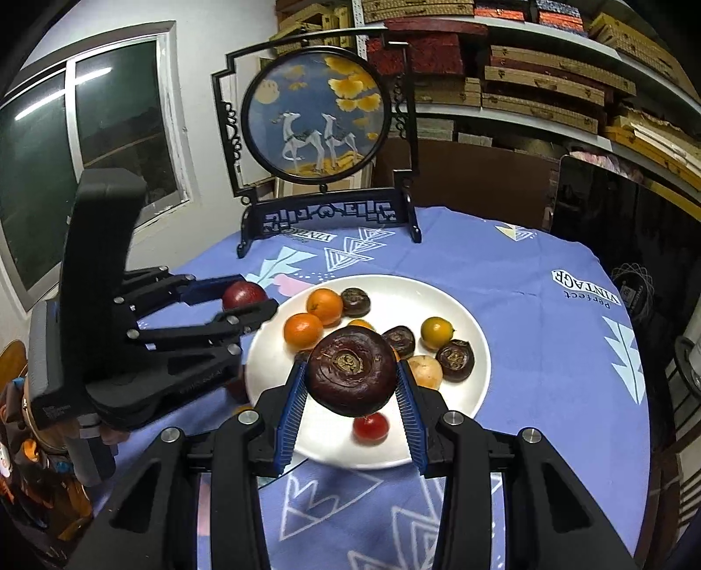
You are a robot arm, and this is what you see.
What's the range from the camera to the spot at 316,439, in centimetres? 21.8 cm.
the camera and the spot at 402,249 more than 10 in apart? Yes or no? Yes.
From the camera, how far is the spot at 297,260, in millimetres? 497 mm.
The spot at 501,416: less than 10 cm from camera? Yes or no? No.
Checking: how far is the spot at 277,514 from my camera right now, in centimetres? 16.8 cm.
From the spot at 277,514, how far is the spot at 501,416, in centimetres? 22.7 cm.
